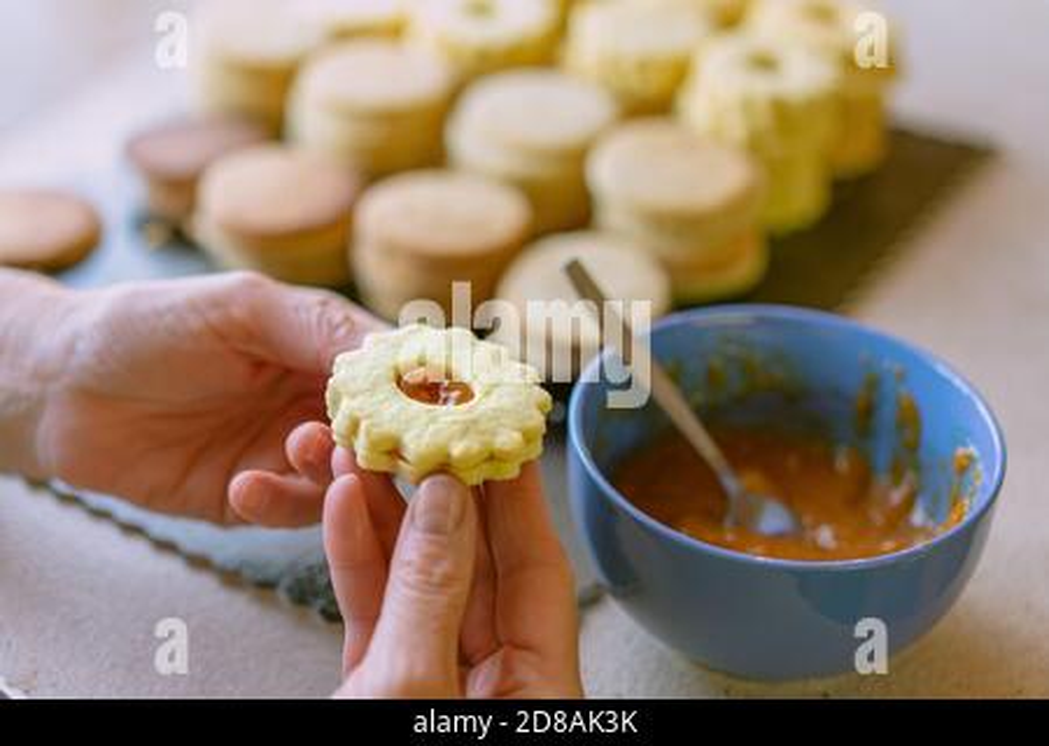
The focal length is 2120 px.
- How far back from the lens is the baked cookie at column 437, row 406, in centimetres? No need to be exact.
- I'd estimate 54 cm.
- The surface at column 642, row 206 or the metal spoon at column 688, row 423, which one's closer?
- the metal spoon at column 688, row 423
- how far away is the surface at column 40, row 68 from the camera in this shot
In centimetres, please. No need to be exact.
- Roughly 91 cm.
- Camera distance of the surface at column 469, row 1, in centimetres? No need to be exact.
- I'd estimate 86 cm.
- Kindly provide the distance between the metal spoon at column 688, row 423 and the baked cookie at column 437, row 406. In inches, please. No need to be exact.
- They're about 4 in apart.
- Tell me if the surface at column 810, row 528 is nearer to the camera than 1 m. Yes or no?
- yes
